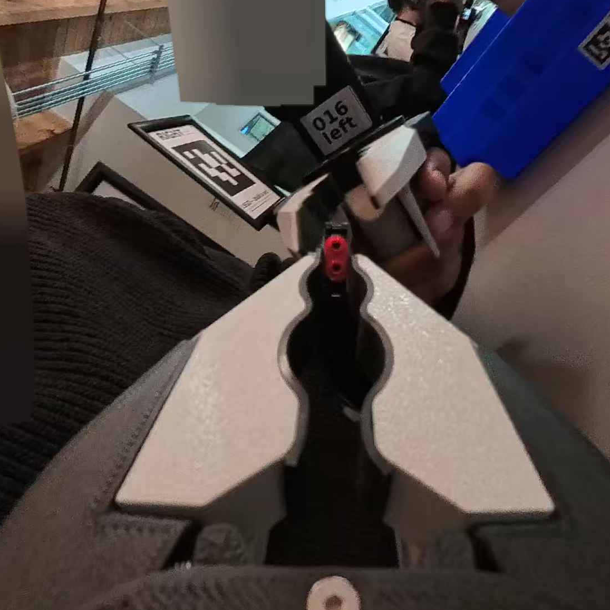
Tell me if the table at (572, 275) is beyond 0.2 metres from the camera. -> yes
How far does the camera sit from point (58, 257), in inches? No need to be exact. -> The depth is 12 inches.
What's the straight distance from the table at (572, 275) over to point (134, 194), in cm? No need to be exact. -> About 82 centimetres apart.
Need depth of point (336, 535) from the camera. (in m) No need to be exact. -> It's 0.24 metres away.
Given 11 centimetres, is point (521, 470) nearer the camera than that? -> yes
